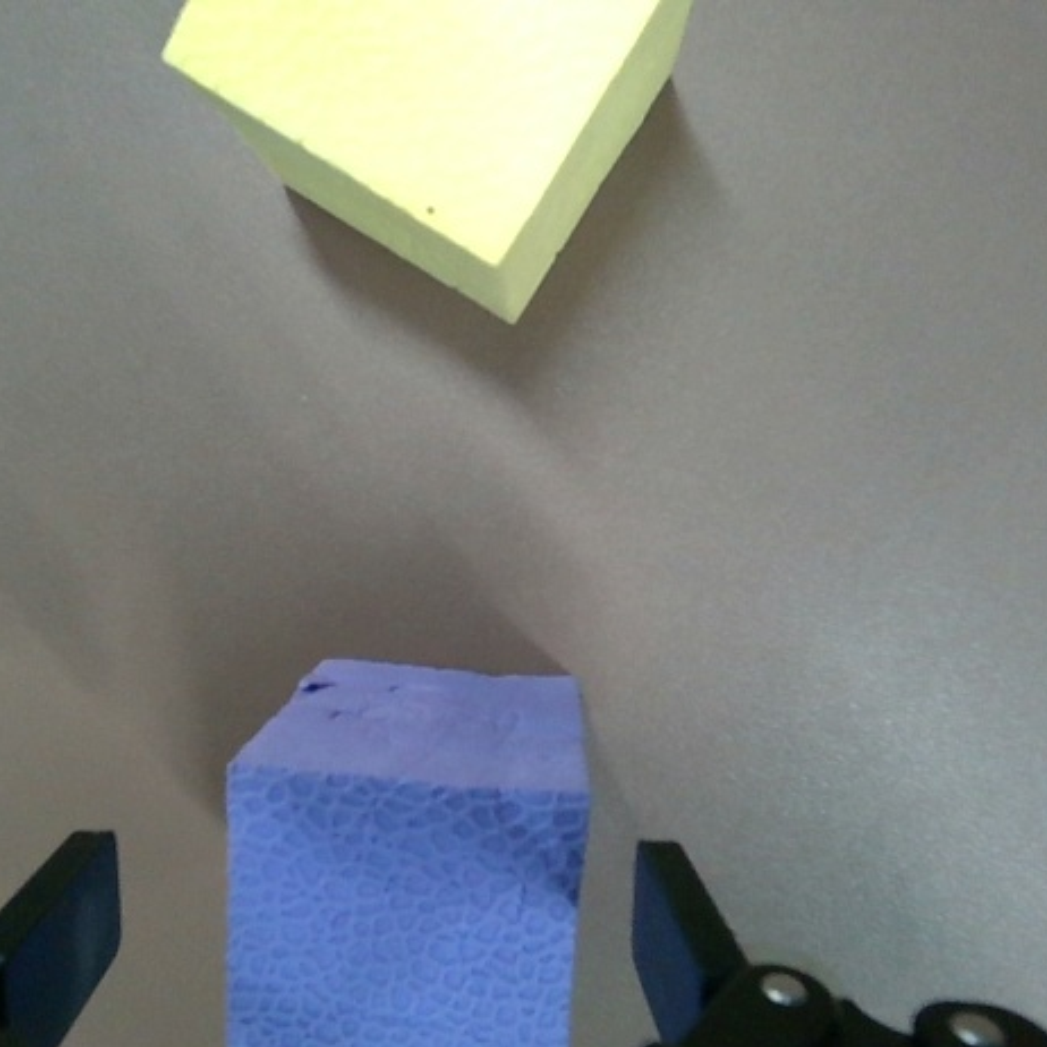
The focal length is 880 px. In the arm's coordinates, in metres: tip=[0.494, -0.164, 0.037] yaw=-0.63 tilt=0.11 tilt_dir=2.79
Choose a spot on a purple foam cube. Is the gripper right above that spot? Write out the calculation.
Purple foam cube: at (409, 805)
Where the gripper would land: (377, 885)
Gap right in the picture ~ 0.010 m
Gap up in the picture ~ 0.024 m
Picture right, in the arm's axes = (cos(yaw), sin(yaw)) = (cos(-0.63), sin(-0.63)) = (0.808, -0.589)
Picture up, in the arm's axes = (-sin(yaw), cos(yaw)) = (0.589, 0.808)
Move = gap right * picture right + gap up * picture up = 0.010 * (0.808, -0.589) + 0.024 * (0.589, 0.808) = (0.022, 0.014) m
New position = tip + move = (0.494, -0.164) + (0.022, 0.014) = (0.516, -0.150) m
Length of the move = sqrt(0.022**2 + 0.014**2) = 0.026 m
Lined up (within 0.02 m)? 0.026 >= 0.02, so no
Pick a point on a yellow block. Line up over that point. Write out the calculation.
Yellow block: at (458, 125)
Where the gripper would land: (377, 885)
Gap right in the picture ~ 0.019 m
Gap up in the picture ~ 0.127 m
Picture right, in the arm's axes = (cos(yaw), sin(yaw)) = (cos(-0.63), sin(-0.63)) = (0.808, -0.589)
Picture up, in the arm's axes = (-sin(yaw), cos(yaw)) = (0.589, 0.808)
Move = gap right * picture right + gap up * picture up = 0.019 * (0.808, -0.589) + 0.127 * (0.589, 0.808) = (0.090, 0.091) m
New position = tip + move = (0.494, -0.164) + (0.090, 0.091) = (0.584, -0.073) m
Length of the move = sqrt(0.090**2 + 0.091**2) = 0.128 m
Already lined up (within 0.02 m)? 0.128 >= 0.02, so no
